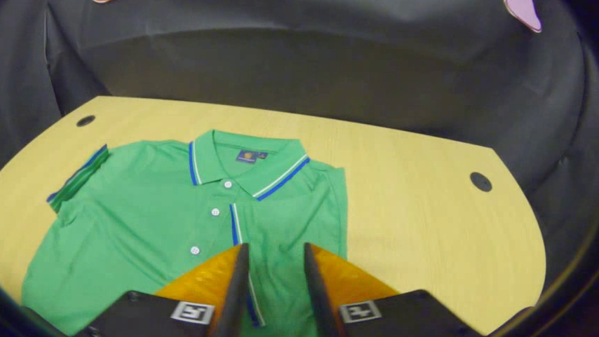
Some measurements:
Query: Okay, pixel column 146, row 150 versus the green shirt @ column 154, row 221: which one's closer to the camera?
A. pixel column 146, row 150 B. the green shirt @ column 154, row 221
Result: B.
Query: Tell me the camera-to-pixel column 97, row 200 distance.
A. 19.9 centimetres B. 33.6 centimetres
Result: A.
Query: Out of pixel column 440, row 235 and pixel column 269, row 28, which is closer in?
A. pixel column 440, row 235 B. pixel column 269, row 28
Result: A.
